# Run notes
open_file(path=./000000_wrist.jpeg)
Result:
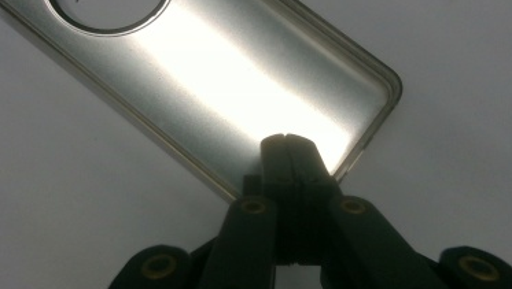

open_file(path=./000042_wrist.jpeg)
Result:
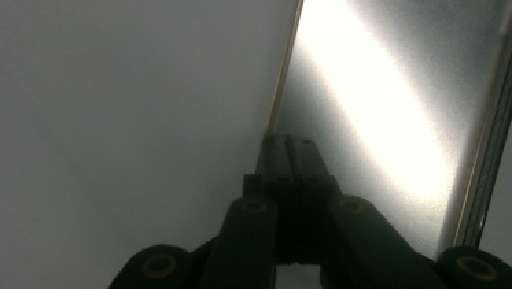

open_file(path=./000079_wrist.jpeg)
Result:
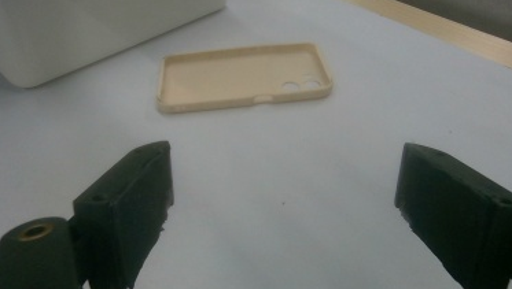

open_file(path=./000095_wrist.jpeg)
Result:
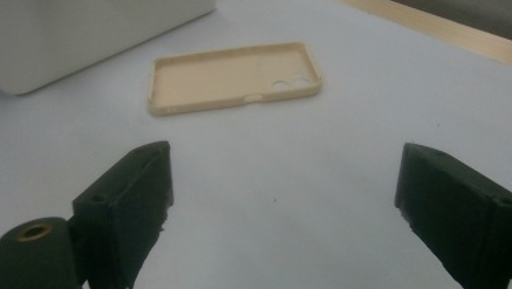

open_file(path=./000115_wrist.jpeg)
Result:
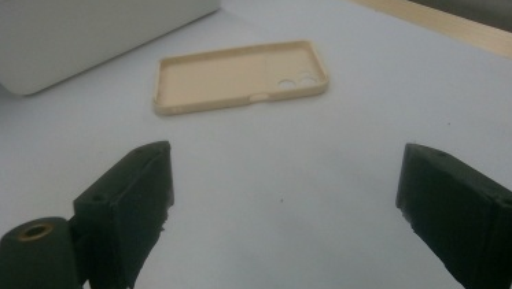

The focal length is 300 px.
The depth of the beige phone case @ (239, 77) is 29.8 cm.
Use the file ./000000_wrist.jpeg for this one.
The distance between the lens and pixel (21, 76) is 12.5 cm.
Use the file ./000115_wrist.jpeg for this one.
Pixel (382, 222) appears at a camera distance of 19.8 cm.
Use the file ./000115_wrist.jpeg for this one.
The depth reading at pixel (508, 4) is 157.9 cm.
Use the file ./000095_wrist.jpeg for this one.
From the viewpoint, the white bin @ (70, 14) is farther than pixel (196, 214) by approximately 6.7 cm.
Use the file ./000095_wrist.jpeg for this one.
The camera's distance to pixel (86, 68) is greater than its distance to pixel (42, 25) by 5.3 cm.
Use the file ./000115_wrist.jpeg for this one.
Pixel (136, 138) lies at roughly 25.7 cm from the camera.
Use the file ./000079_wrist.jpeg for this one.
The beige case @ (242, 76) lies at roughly 30.1 cm from the camera.
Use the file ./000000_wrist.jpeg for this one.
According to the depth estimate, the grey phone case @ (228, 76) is 12.8 cm from the camera.
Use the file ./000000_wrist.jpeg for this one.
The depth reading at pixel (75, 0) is 13.0 cm.
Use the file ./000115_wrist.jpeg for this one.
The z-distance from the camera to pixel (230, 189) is 22.2 cm.
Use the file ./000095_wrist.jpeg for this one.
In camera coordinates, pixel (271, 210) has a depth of 21.2 cm.
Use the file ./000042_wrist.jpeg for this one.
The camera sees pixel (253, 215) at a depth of 6.4 cm.
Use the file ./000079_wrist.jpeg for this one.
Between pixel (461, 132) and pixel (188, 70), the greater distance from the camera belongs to pixel (188, 70).
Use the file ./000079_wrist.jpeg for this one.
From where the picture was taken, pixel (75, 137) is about 25.8 cm away.
